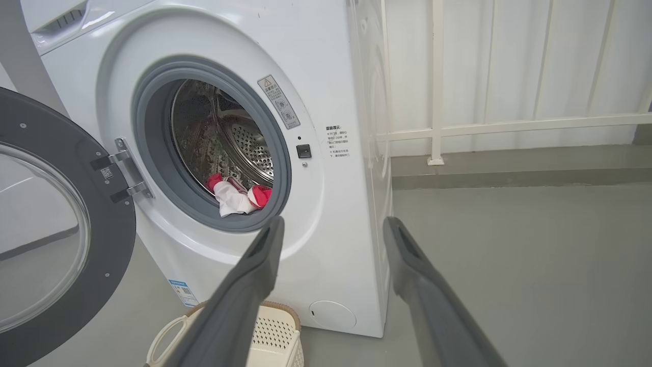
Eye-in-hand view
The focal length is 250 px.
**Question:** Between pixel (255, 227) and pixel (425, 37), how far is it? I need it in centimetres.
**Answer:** approx 91 centimetres

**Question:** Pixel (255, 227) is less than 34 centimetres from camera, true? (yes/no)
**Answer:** No

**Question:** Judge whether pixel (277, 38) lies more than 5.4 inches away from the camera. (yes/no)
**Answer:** Yes

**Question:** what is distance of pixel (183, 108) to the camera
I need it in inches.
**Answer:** 24 inches, roughly.

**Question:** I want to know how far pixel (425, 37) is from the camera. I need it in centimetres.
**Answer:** 92 centimetres or so.

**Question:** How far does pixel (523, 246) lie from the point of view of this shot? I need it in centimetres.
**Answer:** Approximately 72 centimetres.

